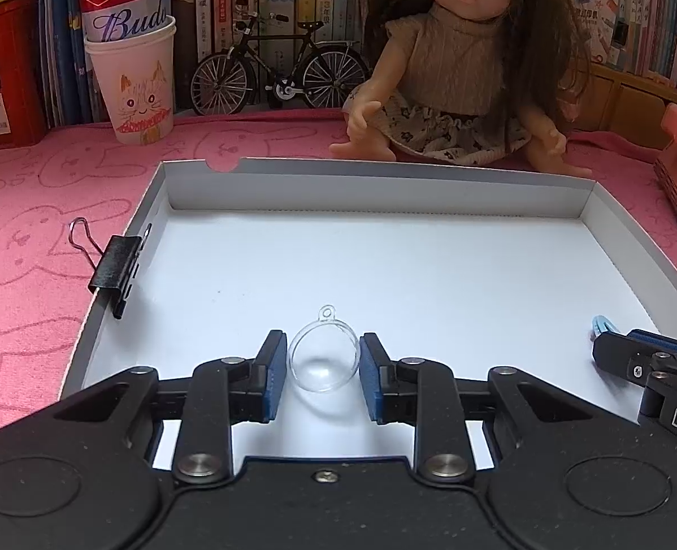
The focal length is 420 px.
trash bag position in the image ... Can't see any trash bag
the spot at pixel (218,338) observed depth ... 17.9 cm
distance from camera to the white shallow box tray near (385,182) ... 24.9 cm
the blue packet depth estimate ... No blue packet in view
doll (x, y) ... (464,53)
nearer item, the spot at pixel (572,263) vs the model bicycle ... The spot at pixel (572,263)
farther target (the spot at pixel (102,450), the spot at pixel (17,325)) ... The spot at pixel (17,325)
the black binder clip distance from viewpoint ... 16.0 cm
